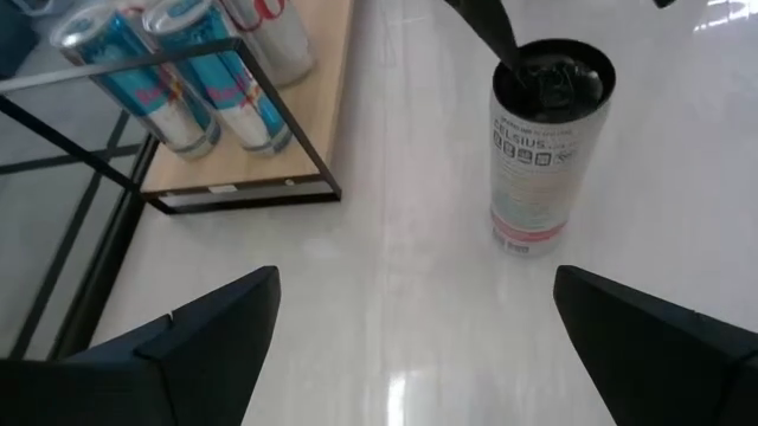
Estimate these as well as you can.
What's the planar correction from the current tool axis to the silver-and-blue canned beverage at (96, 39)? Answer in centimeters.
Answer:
21.9 left / 8.2 up
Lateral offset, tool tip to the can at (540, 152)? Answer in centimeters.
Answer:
7.2 right
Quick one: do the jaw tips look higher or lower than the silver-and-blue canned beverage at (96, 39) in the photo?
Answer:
lower
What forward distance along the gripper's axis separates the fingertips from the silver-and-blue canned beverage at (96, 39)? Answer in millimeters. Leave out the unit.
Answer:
205
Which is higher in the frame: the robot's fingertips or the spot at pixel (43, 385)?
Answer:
the robot's fingertips
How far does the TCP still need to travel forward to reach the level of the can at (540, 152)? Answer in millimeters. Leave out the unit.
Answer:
102
